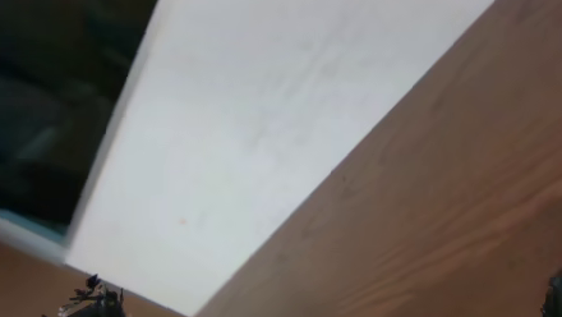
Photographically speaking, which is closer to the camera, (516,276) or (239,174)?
(516,276)

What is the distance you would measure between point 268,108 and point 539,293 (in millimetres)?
496

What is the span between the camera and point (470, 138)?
39.7 cm

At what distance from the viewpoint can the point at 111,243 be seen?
3.177ft

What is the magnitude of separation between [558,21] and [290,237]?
20.50 inches

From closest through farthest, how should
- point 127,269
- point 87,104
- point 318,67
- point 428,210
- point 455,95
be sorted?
point 428,210 < point 455,95 < point 318,67 < point 87,104 < point 127,269

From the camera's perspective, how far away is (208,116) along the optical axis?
70.7 centimetres

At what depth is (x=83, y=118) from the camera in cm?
78.6

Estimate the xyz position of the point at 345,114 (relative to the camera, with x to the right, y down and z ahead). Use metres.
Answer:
(0.103, -0.069, 0.648)

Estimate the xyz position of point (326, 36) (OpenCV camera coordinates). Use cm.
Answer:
(6.5, -17.0, 58.4)

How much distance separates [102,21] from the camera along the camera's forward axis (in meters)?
0.669

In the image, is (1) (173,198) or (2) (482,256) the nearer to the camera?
(2) (482,256)

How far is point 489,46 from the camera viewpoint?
457mm

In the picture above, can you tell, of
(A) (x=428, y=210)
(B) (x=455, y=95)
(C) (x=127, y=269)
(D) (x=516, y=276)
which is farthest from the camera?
(C) (x=127, y=269)

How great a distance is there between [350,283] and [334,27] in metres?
0.341

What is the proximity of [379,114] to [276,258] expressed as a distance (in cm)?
31.9

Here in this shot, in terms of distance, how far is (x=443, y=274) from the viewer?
329 millimetres

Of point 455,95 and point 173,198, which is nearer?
point 455,95

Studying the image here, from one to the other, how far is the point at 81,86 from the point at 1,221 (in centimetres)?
47.1

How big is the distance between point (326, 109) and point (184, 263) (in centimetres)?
52.7

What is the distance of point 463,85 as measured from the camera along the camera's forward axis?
46.9cm

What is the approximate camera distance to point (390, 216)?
0.460 metres

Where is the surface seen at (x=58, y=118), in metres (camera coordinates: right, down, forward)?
(-0.399, -0.071, 0.799)
